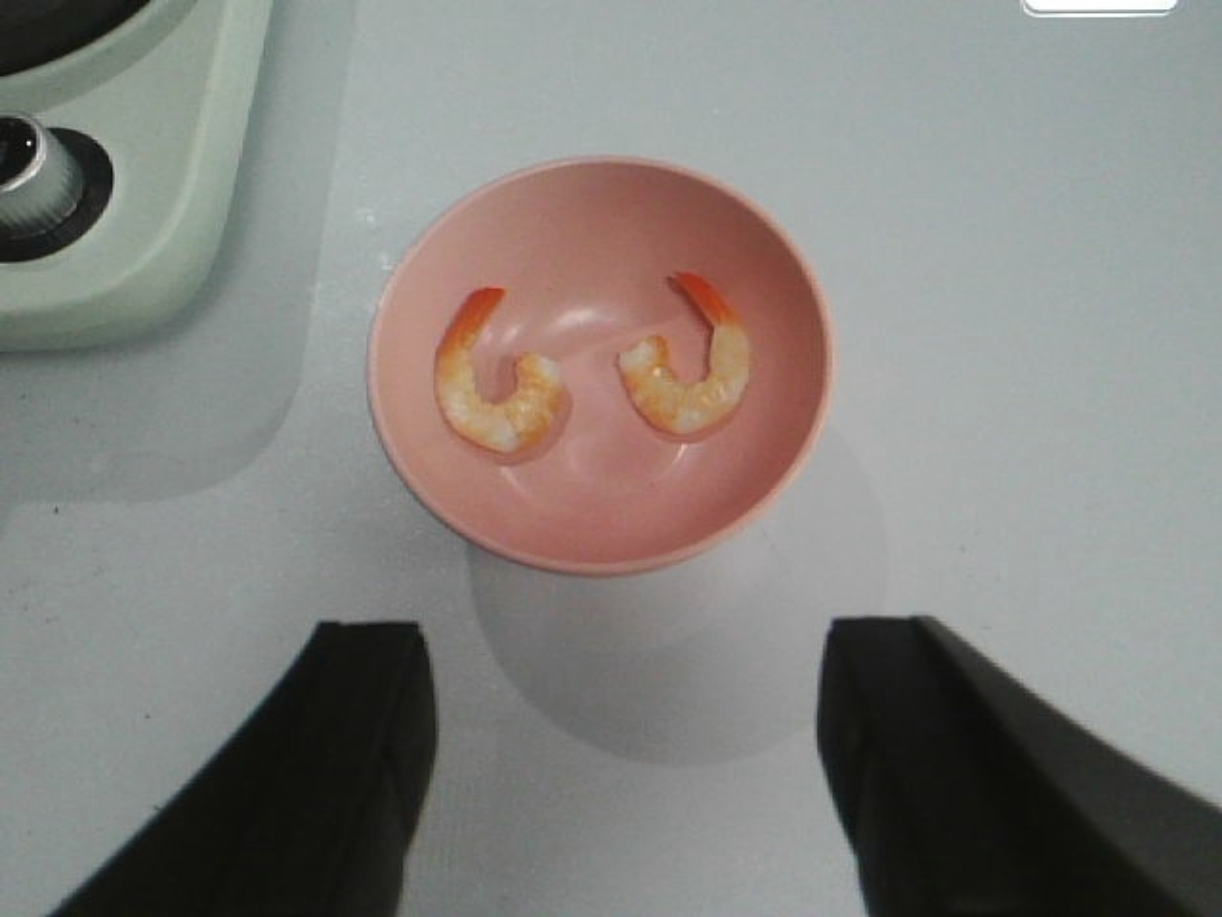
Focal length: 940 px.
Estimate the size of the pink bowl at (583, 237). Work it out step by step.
Actual size ≈ 13.4 cm
Opposite edges: (369, 365), (831, 365)
Size in pixels = 831 − 369 = 462 px
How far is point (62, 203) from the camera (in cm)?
29.1
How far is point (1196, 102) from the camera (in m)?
0.375
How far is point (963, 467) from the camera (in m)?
0.317
